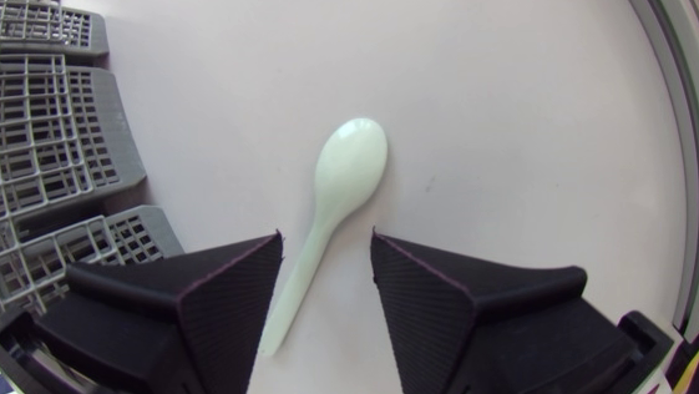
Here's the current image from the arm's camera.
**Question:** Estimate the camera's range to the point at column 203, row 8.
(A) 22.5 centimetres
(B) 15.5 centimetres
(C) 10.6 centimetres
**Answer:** (C) 10.6 centimetres

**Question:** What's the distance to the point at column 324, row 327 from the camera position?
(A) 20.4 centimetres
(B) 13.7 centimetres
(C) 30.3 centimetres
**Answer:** (B) 13.7 centimetres

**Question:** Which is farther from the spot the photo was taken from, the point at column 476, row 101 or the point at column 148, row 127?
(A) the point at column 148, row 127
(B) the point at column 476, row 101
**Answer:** (A) the point at column 148, row 127

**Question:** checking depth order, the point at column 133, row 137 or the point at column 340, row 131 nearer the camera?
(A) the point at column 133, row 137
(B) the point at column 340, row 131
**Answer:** (B) the point at column 340, row 131

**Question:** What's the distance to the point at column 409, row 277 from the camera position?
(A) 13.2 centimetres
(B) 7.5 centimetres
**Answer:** (B) 7.5 centimetres

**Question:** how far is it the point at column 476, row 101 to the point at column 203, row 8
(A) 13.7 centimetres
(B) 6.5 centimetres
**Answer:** (A) 13.7 centimetres

